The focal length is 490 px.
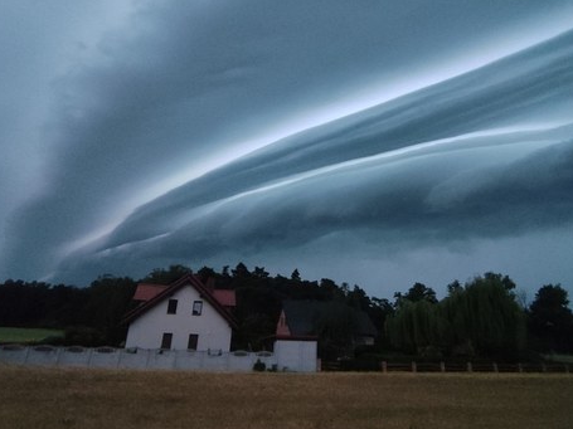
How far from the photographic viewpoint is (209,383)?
29318mm

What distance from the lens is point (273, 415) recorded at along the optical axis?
66.1 feet

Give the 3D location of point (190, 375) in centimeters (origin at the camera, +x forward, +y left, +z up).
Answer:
(3221, 624, -1057)

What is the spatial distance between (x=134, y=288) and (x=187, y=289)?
2757 centimetres

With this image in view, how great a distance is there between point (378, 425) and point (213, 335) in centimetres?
3440

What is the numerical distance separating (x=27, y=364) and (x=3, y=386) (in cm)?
1236

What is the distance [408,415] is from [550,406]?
344 inches

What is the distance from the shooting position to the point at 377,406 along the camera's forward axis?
23.2 metres

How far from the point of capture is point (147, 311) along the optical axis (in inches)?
1996

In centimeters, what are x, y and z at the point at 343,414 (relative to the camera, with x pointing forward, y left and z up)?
(2105, -243, -862)

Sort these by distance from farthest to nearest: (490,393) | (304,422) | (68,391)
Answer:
(490,393), (68,391), (304,422)

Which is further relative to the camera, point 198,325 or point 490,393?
point 198,325

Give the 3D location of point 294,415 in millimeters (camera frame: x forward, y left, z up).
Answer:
(20333, -318, -8363)

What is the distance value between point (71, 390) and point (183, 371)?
34.3 feet

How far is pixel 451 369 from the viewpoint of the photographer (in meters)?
43.2

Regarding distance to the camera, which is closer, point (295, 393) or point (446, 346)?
point (295, 393)

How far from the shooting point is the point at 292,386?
29.0 metres

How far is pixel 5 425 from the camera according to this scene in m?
15.8

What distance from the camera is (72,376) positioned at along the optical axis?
2933 cm

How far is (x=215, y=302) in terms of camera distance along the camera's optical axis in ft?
167

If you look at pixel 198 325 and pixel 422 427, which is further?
pixel 198 325

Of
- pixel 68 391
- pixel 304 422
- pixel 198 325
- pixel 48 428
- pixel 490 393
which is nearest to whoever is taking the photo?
pixel 48 428

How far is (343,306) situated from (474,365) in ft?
65.1
